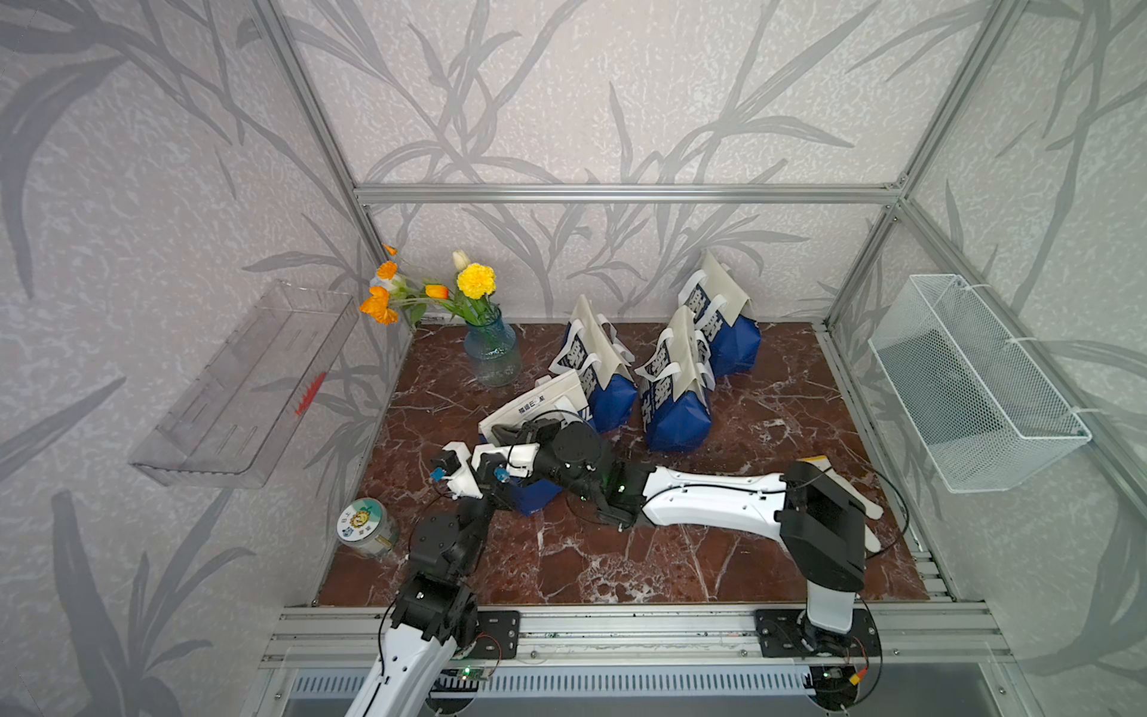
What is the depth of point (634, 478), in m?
0.602
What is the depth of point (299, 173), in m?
0.824
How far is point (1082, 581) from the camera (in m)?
0.627
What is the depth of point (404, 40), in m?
0.765
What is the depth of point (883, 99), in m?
0.840
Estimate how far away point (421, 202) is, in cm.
99.6
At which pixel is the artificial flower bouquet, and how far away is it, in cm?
(389, 291), 92.3 cm
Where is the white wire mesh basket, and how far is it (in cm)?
(943, 392), 107.1 cm
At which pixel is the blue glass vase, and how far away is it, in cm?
(492, 354), 101.0 cm
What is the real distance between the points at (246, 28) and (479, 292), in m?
0.536
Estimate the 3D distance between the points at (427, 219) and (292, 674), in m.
0.902
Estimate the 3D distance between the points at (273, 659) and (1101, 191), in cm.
144.8
